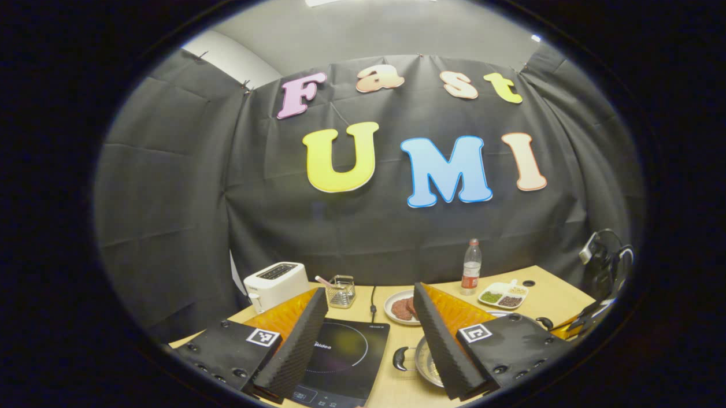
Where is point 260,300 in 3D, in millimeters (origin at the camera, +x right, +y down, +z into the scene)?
(-306, 325, 416)

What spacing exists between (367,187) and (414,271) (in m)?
0.430

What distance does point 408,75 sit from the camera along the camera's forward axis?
680mm

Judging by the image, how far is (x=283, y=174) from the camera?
79.5 cm

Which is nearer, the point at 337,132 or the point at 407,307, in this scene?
the point at 407,307

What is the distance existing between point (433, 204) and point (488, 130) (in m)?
0.478

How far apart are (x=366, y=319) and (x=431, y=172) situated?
2.092ft

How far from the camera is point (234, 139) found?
2.904 ft

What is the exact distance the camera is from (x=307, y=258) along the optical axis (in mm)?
771

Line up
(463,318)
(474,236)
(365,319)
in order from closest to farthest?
1. (463,318)
2. (365,319)
3. (474,236)

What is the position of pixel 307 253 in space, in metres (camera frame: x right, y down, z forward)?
(-0.250, 0.253, 0.770)

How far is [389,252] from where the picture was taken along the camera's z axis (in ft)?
2.294

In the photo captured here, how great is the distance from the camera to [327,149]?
761 mm

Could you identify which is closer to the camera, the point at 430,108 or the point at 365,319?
the point at 365,319

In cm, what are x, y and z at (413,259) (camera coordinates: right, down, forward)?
(19.9, 24.9, 67.8)

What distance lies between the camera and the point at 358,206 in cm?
72.6

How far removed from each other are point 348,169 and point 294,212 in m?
0.318

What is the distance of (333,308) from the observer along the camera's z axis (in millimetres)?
545

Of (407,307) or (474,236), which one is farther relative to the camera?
(474,236)

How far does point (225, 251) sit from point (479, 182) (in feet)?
4.125

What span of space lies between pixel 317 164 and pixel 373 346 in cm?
76.3

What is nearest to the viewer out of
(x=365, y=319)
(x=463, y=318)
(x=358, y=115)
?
(x=463, y=318)

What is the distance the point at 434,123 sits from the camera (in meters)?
0.678
